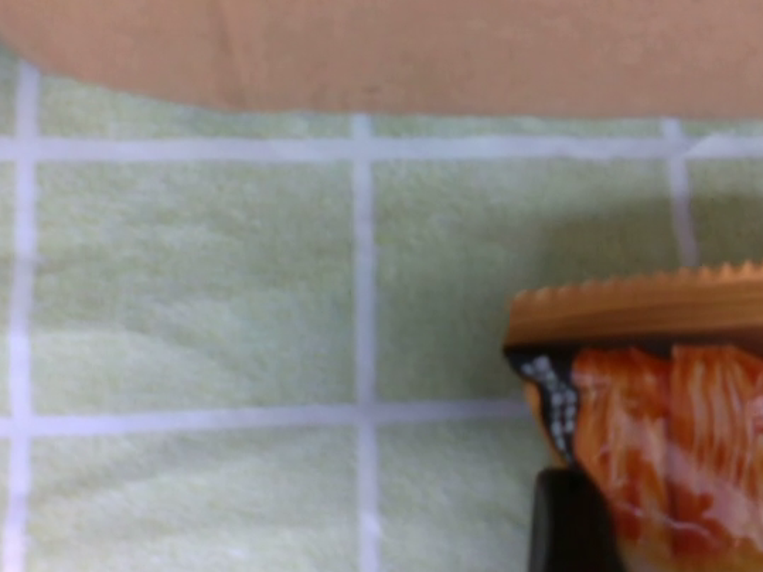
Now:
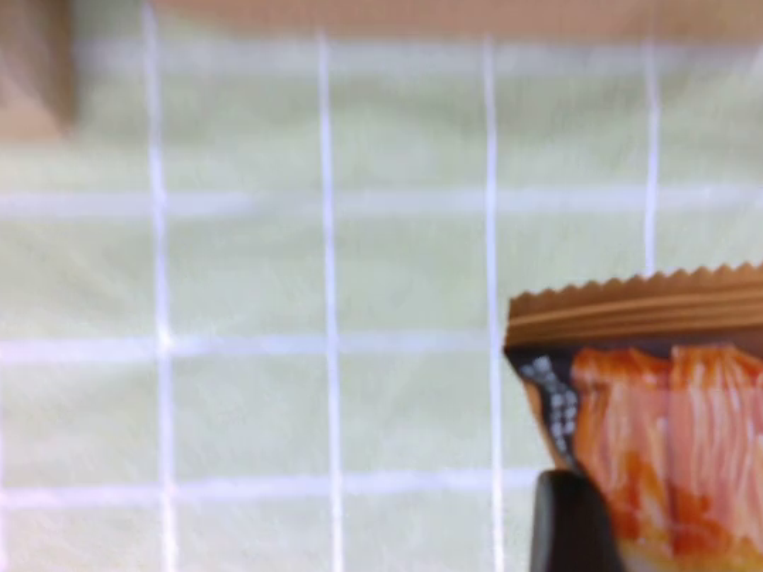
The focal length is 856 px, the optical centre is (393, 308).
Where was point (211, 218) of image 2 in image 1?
[145, 458]
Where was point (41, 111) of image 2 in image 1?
out of view
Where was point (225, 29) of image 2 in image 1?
[180, 109]
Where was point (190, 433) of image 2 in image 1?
out of view
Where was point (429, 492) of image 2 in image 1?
out of view
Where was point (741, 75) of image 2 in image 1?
out of view
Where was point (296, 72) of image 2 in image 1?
[309, 185]
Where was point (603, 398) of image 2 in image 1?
moved
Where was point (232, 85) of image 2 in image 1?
[191, 209]
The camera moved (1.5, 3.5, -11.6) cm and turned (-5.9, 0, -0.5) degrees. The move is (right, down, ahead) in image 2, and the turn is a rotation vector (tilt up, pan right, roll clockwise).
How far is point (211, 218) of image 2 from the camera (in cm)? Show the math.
Match in image 1: (145, 458)
Lens distortion: small
Corrected for the turn = (145, 458) rotated by (5.9, 0, 0.5) degrees = (147, 366)
Parallax in y = 366 − 218 = 148 px
Pixels from centre = 366 − 308 = 58 px
Depth = (focal length × move down − pixels from centre × move ahead) / parallax = (856 × 3.5 − 58 × (-11.6)) / 148 = (2996 − (-672.8)) / 148 = 3668.8 / 148 = 24.8 cm
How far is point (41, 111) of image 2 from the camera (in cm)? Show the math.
Match in image 1: out of view, so can't triangulate
Depth by eye ≈ 22.3 cm
